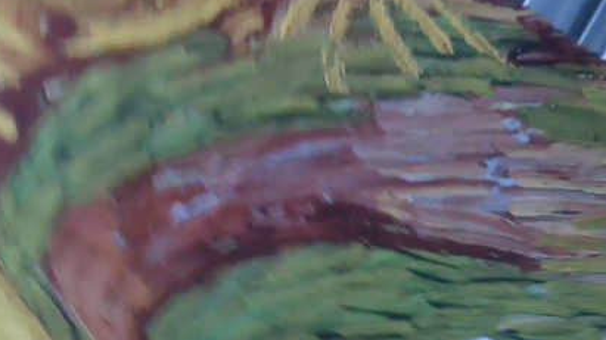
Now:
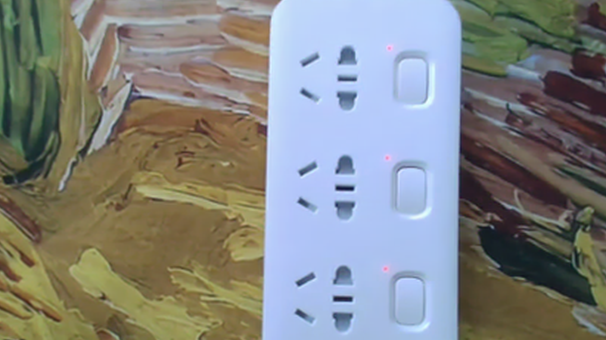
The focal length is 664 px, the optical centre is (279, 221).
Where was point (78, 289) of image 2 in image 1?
out of view
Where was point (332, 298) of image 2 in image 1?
out of view
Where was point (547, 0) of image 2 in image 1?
[601, 294]
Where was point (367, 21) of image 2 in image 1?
out of view
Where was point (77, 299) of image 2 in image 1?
out of view
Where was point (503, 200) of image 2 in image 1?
out of view
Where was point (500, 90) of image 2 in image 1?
out of view
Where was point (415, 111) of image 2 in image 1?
out of view
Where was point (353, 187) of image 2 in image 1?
out of view
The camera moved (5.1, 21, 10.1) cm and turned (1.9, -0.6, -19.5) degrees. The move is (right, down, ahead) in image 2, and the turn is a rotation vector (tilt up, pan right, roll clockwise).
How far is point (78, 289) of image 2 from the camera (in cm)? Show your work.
Match in image 1: out of view, so can't triangulate
Depth by eye ≈ 27.5 cm
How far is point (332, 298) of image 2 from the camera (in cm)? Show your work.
Match in image 1: out of view, so can't triangulate
Depth by eye ≈ 25.1 cm
